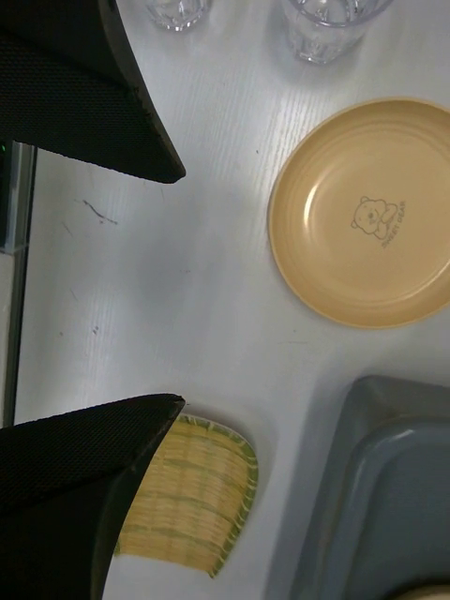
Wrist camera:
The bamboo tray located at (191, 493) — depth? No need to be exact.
The bamboo tray located at (191, 493) sits about 43 cm away.
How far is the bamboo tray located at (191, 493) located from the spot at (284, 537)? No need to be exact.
That's roughly 13 cm.
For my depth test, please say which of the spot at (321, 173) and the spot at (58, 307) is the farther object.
Probably the spot at (58, 307).
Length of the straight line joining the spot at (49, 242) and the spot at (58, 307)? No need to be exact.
roughly 7 cm
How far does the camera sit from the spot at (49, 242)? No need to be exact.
It's roughly 38 cm from the lens.
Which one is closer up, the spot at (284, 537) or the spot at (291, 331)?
The spot at (291, 331) is closest.
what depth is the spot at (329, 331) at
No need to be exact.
The camera is 37 cm from the spot at (329, 331).
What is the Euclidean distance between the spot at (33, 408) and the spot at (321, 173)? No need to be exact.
Just about 41 cm.
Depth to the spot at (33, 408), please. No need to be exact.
Its depth is about 43 cm.
